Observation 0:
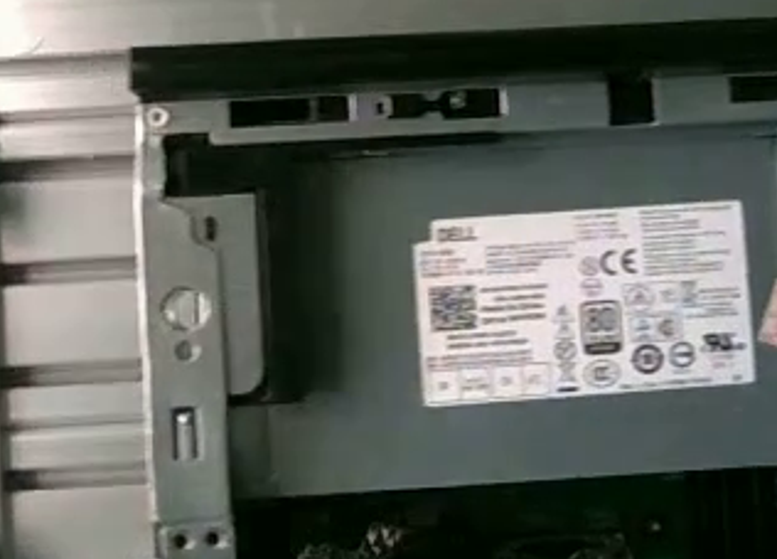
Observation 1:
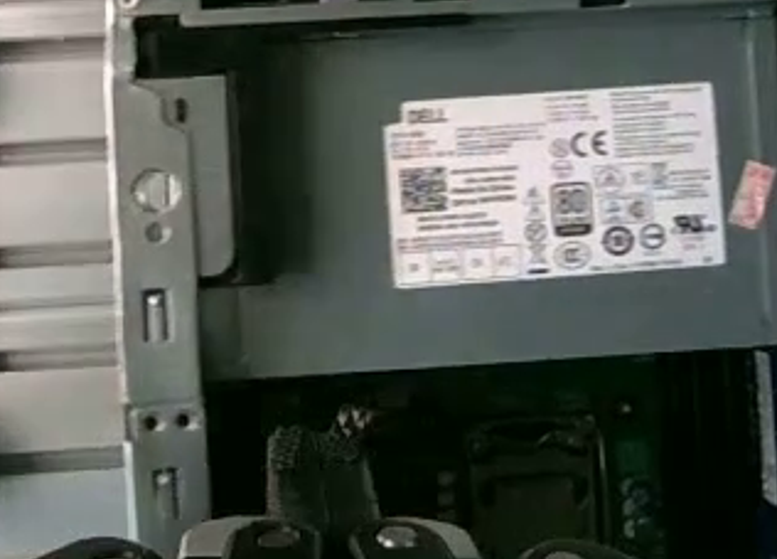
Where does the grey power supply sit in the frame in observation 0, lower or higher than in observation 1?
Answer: lower
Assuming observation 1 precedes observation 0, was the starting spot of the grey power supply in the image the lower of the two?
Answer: no
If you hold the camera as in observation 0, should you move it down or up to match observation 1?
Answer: down
